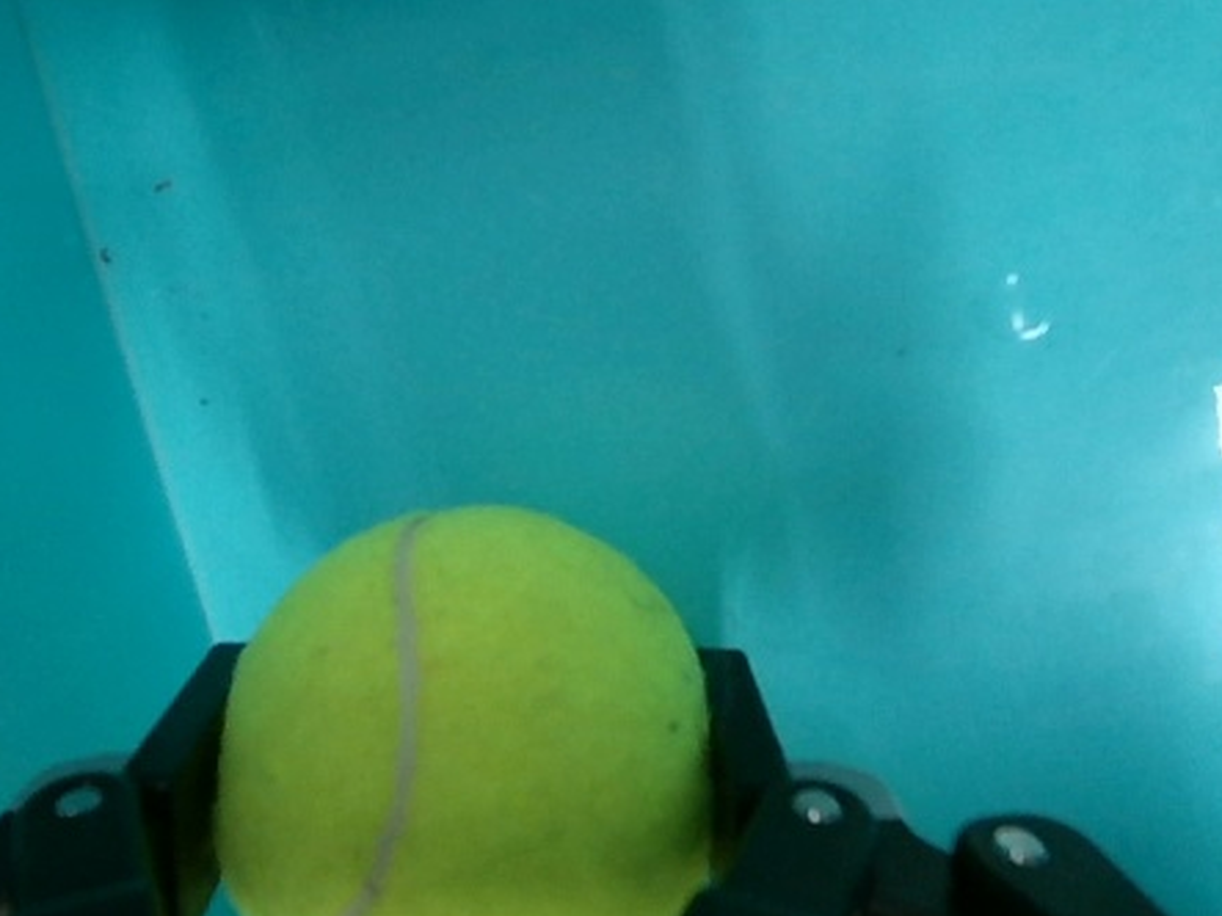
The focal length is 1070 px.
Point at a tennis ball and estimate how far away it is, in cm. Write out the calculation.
Location: (467, 754)
Endpoints: (224, 738), (707, 738)
Span in the image = 707 - 224 = 483 px
Actual span ≈ 6.0 cm
Distance = focal length * actual span / span in the image = 1070 * 6.0 / 483 = 13.3 cm
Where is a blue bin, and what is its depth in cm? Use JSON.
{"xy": [790, 114], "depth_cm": 15.5}
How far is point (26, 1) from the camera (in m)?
0.191
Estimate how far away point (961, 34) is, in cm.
14.6
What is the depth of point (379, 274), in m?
0.180
